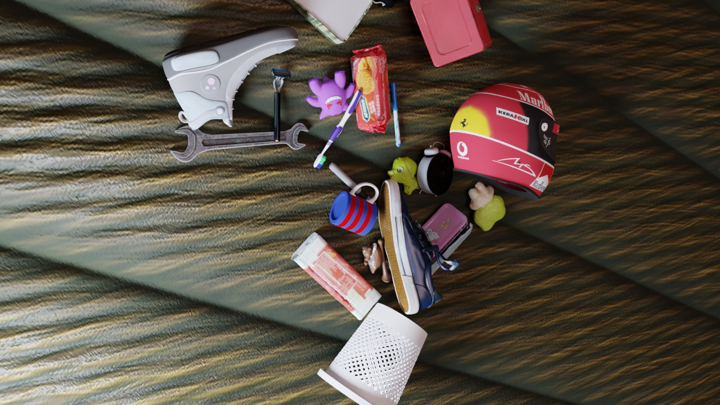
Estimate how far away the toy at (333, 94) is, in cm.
105.6
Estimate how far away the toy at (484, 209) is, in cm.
125.6
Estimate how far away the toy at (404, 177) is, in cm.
116.5
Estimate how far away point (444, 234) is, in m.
1.179
